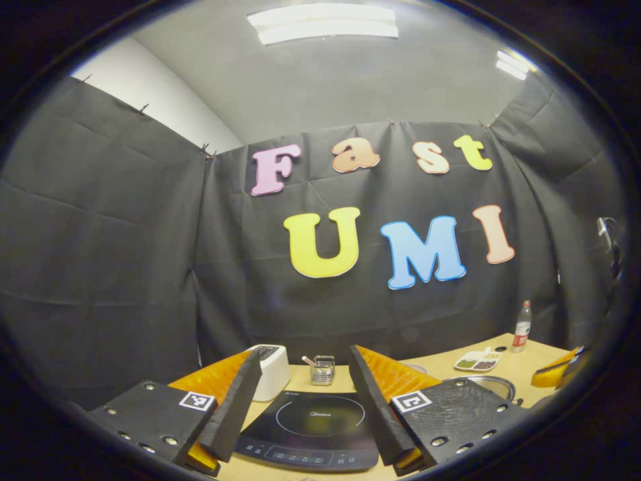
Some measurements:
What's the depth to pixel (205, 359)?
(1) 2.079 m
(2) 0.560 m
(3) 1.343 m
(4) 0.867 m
4
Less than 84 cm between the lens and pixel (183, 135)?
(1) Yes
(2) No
2
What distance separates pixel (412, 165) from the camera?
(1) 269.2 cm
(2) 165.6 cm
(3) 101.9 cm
3
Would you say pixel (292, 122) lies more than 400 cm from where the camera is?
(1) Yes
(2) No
2
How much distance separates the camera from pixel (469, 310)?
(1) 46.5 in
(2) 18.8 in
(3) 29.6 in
3
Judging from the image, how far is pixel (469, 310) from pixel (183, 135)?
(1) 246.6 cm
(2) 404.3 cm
1
